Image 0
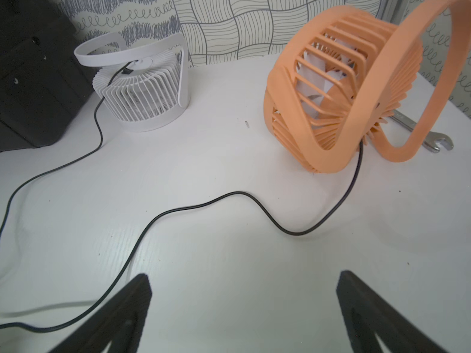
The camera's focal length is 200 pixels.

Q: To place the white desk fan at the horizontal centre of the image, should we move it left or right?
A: right
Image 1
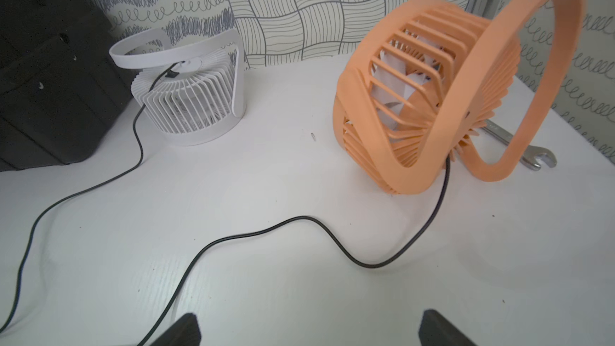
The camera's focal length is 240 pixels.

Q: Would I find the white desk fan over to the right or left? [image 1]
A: left
